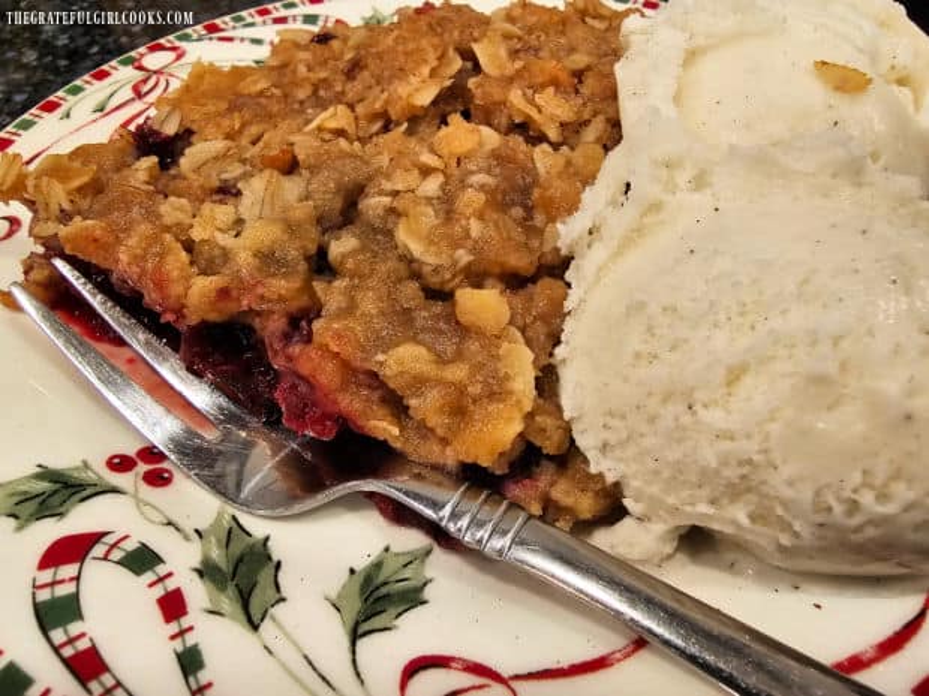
Operator: Check: the fork tine near <116, 383> nearer than 20 cm to camera? Write 1 for yes and 0 for no.
Robot: 0
Operator: Which is farther from the spot the photo was taken from, the point at <430, 74> or the point at <679, 159>? Answer in a sentence.
Robot: It's the point at <430, 74>.
Operator: What's the depth to the point at <328, 90>? Answer in a sentence.
Robot: The camera is 26.0 cm from the point at <328, 90>.
Operator: Can you estimate how far the fork tine near <116, 383> is from the point at <430, 74>? Tell me briefly.
Robot: Looks like 8.2 cm.
Operator: Find the distance between the point at <90, 577> and the camera. Tell me briefly.
Robot: Roughly 21.0 cm from the viewpoint.
